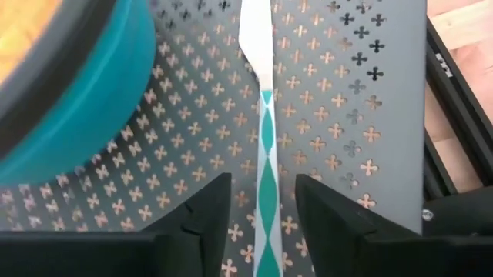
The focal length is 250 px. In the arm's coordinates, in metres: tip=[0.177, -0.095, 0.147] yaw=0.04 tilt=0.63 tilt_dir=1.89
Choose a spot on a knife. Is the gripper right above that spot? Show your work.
Knife: pixel (263, 154)
Where the gripper would land: (271, 184)
Error right in the image: about -0.004 m
Error up in the image: about 0.015 m
Image right, in the arm's axes = (cos(yaw), sin(yaw)) = (cos(0.04), sin(0.04)) = (0.999, 0.040)
Image up, in the arm's axes = (-sin(yaw), cos(yaw)) = (-0.040, 0.999)
Move = error right * image right + error up * image up = -0.004 * (0.999, 0.040) + 0.015 * (-0.040, 0.999) = (-0.005, 0.015) m
Target = tip + move = (0.177, -0.095) + (-0.005, 0.015) = (0.172, -0.080) m
Distance to move = sqrt((-0.005)^2 + 0.015^2) = 0.016 m
Lined up (within 0.02 m)? 0.016 < 0.02, so yes
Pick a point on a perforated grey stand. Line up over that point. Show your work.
Perforated grey stand: pixel (338, 115)
Where the gripper would land: (271, 184)
Error right in the image: about 0.033 m
Error up in the image: about 0.034 m
Image right, in the arm's axes = (cos(yaw), sin(yaw)) = (cos(0.04), sin(0.04)) = (0.999, 0.040)
Image up, in the arm's axes = (-sin(yaw), cos(yaw)) = (-0.040, 0.999)
Move = error right * image right + error up * image up = 0.033 * (0.999, 0.040) + 0.034 * (-0.040, 0.999) = (0.032, 0.035) m
Target = tip + move = (0.177, -0.095) + (0.032, 0.035) = (0.209, -0.060) m
Distance to move = sqrt(0.032^2 + 0.035^2) = 0.047 m
Already lined up (within 0.02 m)? 0.047 >= 0.02, so no
